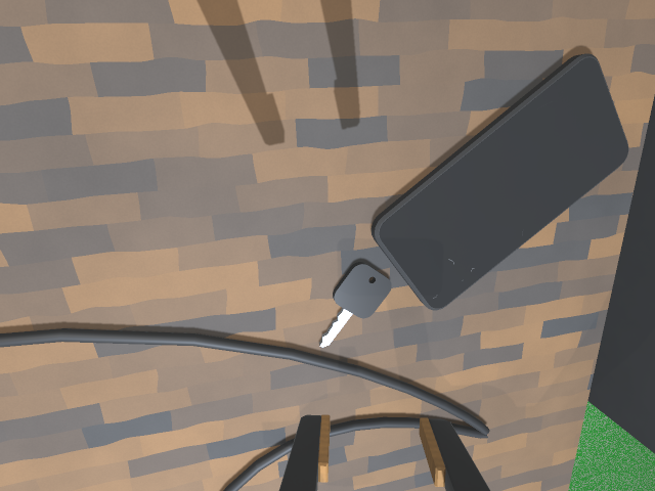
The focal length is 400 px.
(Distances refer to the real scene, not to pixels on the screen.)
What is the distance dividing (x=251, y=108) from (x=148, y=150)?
0.05 meters

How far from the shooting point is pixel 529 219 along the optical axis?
0.23 m

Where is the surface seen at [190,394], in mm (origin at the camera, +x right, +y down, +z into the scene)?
(-75, 82, 216)

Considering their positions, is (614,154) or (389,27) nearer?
(389,27)

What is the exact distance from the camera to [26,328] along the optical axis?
18.3 centimetres

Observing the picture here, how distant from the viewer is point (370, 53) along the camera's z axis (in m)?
0.18

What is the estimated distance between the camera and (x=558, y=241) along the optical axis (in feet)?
0.81

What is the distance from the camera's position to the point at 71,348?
0.626 ft

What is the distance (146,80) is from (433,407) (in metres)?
0.25

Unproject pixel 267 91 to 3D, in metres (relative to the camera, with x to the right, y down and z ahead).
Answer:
(-0.027, -0.069, 0.177)

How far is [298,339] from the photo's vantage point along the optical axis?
0.22 meters

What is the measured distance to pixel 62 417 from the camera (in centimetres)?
20.1

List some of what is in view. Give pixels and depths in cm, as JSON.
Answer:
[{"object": "key", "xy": [356, 297], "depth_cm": 21.8}, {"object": "phone", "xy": [505, 184], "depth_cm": 21.4}]

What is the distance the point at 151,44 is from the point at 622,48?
0.24m

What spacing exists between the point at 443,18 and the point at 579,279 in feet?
0.60

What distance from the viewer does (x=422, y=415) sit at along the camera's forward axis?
26.4 centimetres
